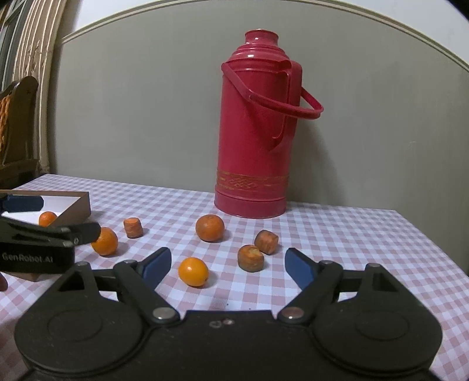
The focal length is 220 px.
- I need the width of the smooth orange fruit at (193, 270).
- Approximately 3 cm.
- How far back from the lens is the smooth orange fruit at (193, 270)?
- Approximately 22 cm.
